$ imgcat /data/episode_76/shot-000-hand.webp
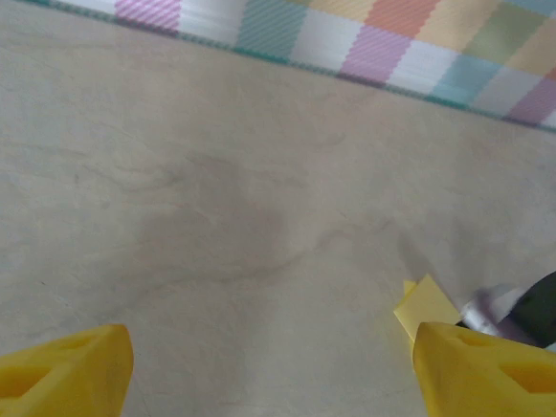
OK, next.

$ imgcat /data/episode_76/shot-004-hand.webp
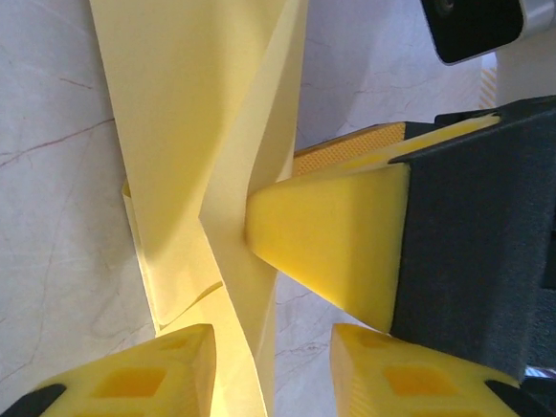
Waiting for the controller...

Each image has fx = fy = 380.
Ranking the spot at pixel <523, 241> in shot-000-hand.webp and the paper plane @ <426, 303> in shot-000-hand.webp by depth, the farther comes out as the spot at pixel <523, 241> in shot-000-hand.webp.
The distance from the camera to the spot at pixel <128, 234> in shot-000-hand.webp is 0.35 meters.
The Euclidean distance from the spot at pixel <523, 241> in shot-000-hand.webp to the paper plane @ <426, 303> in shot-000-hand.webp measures 0.22 meters.
